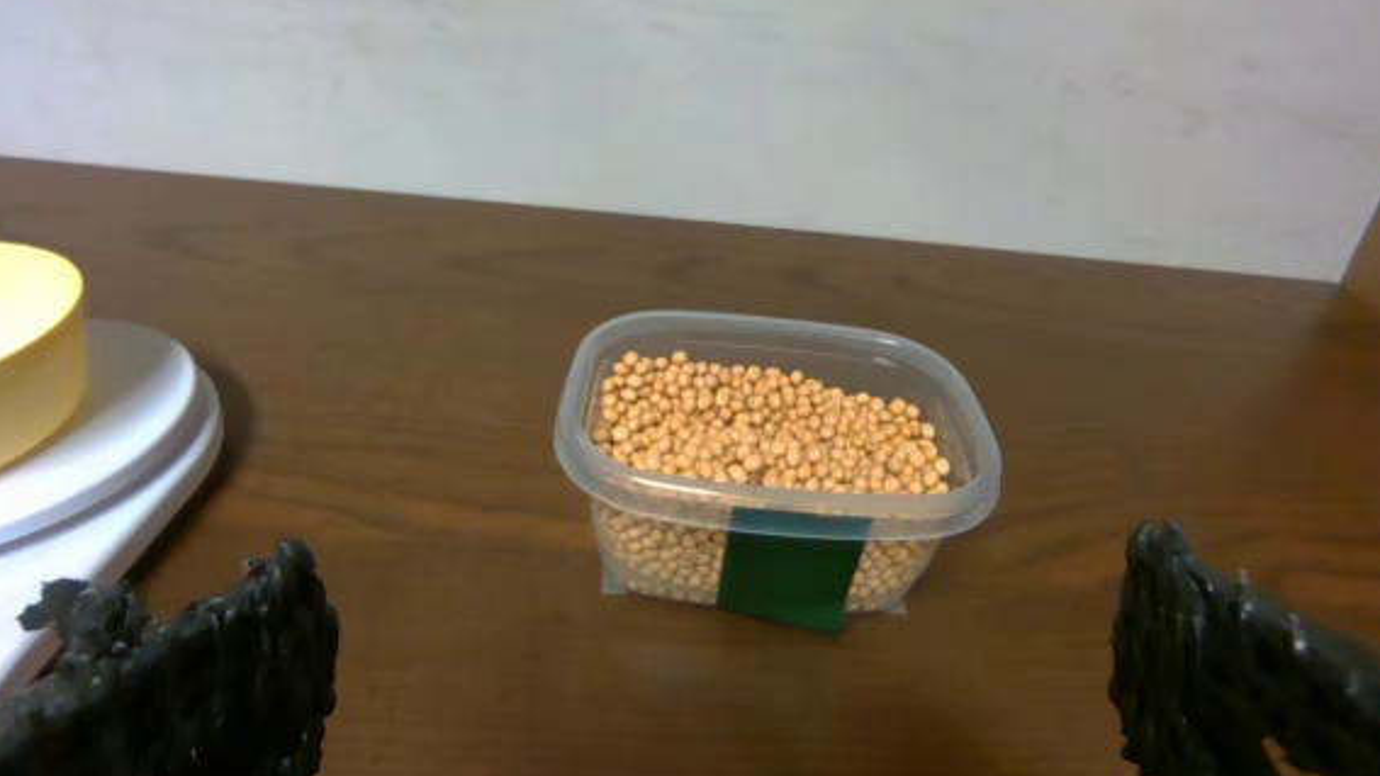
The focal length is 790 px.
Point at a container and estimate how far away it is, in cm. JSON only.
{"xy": [675, 519], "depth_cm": 25.6}
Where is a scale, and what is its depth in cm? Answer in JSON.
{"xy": [59, 519], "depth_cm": 26.7}
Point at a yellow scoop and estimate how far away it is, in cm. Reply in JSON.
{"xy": [10, 285], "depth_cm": 30.8}
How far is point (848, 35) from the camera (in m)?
0.554
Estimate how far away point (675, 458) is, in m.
0.287
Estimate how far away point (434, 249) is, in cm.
53.9
